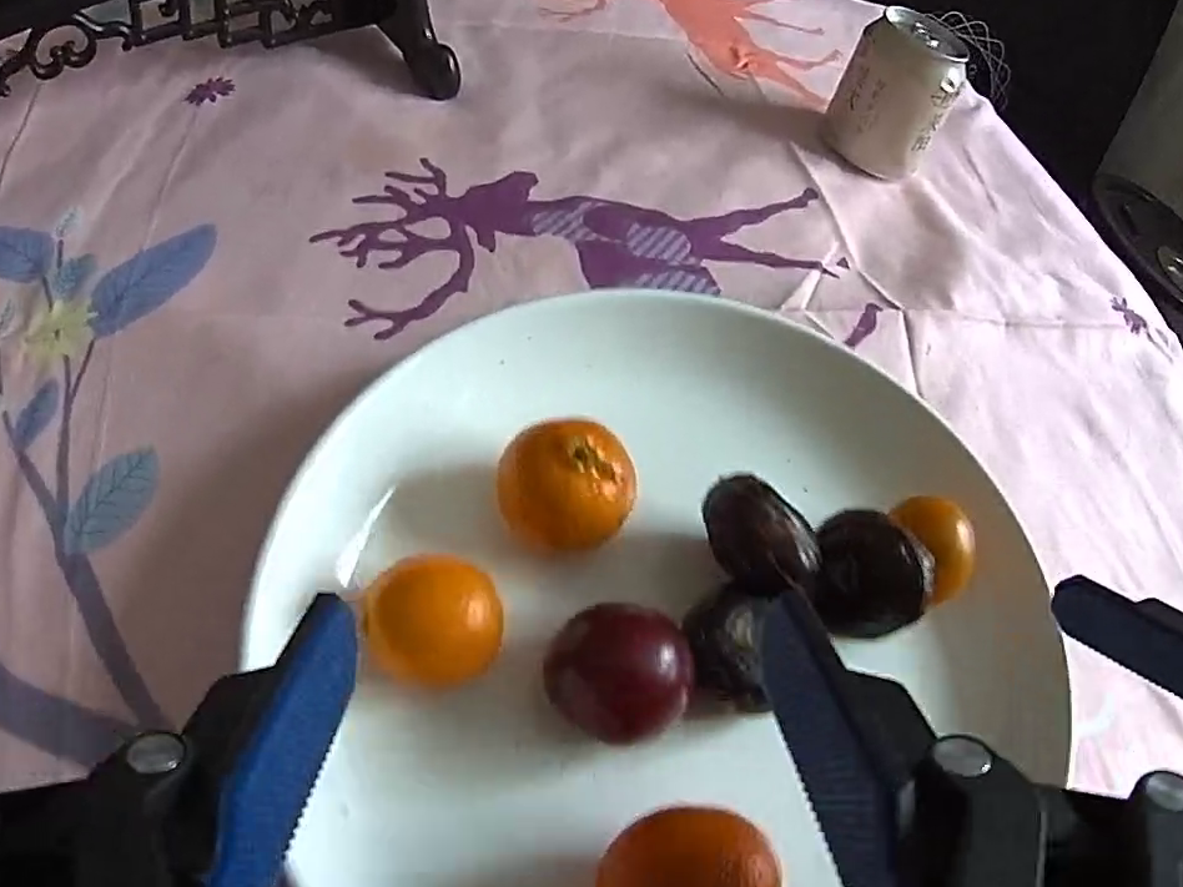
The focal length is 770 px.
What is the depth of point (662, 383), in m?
0.265
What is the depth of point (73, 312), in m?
0.257
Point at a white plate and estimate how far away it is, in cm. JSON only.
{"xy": [462, 816], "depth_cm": 18.4}
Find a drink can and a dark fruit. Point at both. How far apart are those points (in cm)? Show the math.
Drink can: pixel (905, 72), depth ≈ 35.0 cm
Dark fruit: pixel (620, 664), depth ≈ 18.3 cm
Gap across the image ≈ 29.5 cm
Depth gap = 35.0 - 18.3 = 16.7 cm
Straight-line distance = √(gap across the image² + depth gap²) = √(29.5² + 16.7²) = 33.9 cm
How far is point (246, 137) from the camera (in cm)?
33.2
